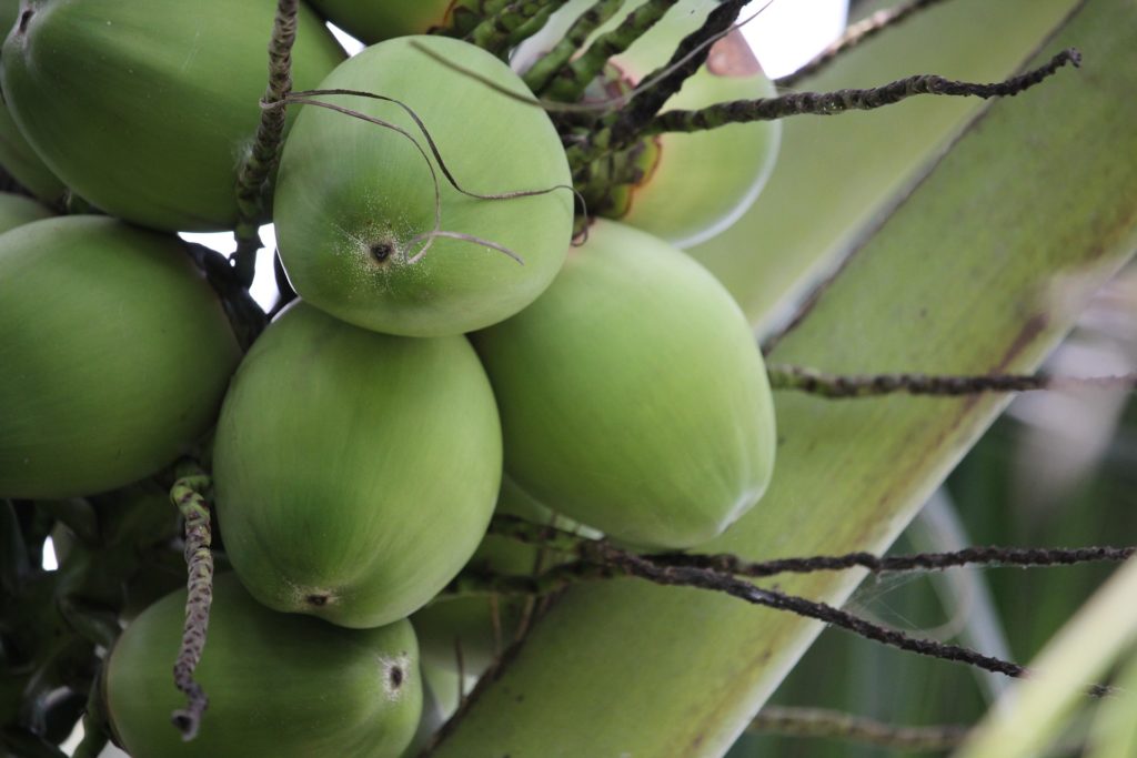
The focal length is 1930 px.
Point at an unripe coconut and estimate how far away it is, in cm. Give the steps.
Location: (633, 393)
Edge pixels: (570, 254), (704, 541)
Span in the image = √((704 - 570)² + (541 - 254)²) = 317 px
True span ≈ 20.0 cm
Depth = focal length · true span / span in the image = 1930 · 20.0 / 317 = 121.8 cm
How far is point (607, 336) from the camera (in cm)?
120.8
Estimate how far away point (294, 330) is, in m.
1.18
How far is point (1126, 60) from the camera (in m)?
1.43
